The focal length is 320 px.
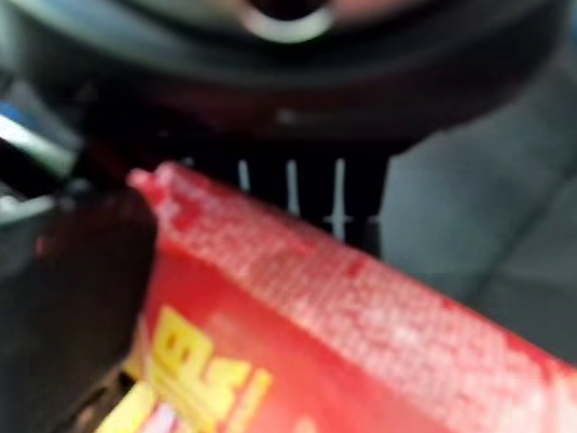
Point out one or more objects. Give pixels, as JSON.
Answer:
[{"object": "red can", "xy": [371, 362]}]

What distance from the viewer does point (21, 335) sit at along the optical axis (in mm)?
58

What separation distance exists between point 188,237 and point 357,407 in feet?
0.178

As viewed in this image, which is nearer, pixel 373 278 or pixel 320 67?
pixel 320 67

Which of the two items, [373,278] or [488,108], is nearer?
[488,108]

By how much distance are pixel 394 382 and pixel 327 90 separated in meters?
0.058

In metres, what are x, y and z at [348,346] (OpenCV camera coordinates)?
(0.013, 0.028, 0.069)

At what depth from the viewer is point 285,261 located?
0.261 ft

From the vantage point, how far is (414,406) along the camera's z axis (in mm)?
63

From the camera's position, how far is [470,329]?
0.245 ft

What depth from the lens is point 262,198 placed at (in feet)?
0.354

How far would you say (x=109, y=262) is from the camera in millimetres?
68

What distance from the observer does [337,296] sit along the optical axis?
0.247 feet

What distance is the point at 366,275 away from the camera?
8.0cm

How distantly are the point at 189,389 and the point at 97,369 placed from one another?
0.021 m

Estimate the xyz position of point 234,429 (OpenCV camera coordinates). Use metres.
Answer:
(-0.012, 0.048, 0.072)

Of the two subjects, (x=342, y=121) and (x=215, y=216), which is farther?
(x=215, y=216)

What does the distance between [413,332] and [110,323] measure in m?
0.068
